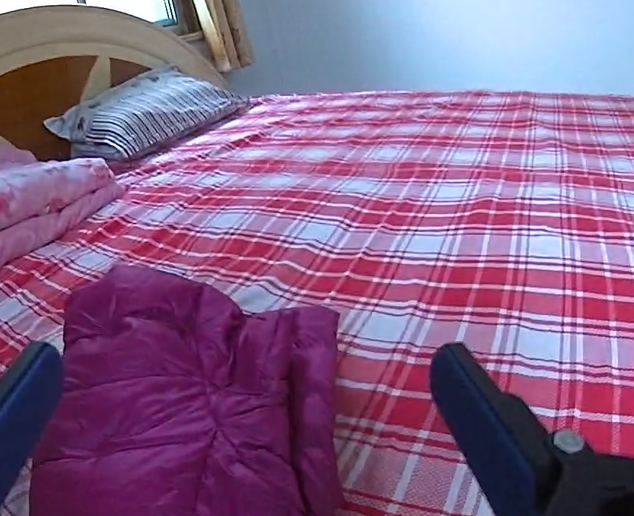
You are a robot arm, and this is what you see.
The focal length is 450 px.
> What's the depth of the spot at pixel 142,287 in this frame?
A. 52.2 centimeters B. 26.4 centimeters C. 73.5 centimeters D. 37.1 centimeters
D.
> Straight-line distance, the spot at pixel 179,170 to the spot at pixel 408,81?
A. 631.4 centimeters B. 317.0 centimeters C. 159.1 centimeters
C.
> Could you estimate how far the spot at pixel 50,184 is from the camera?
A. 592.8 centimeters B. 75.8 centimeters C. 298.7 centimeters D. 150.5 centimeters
B.
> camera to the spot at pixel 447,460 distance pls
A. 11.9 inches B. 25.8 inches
A.
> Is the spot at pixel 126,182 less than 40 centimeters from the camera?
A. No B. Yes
A.
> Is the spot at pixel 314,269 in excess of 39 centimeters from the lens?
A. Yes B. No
A.
